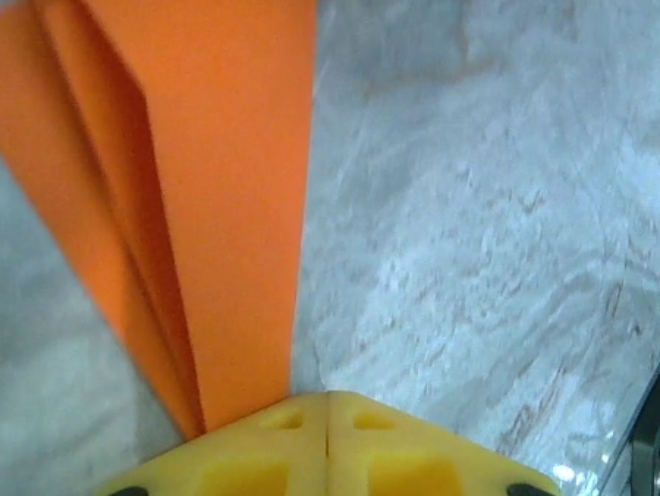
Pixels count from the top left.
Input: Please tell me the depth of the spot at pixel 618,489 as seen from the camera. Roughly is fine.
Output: The spot at pixel 618,489 sits about 0.27 m away.
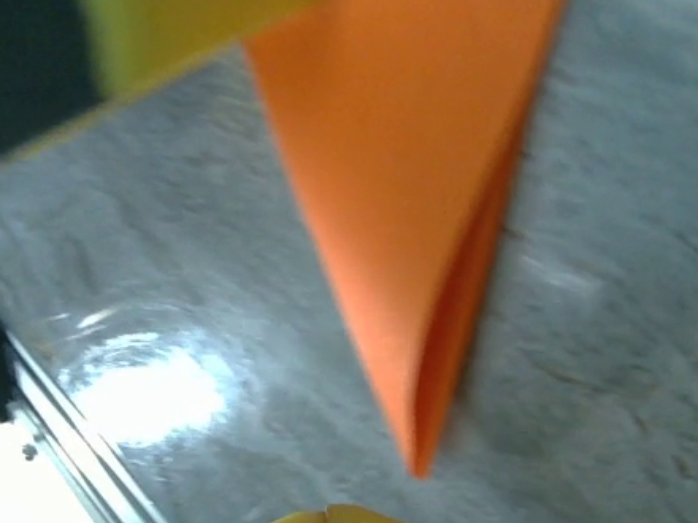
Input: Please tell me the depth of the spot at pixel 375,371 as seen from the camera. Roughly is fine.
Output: The spot at pixel 375,371 sits about 0.11 m away.
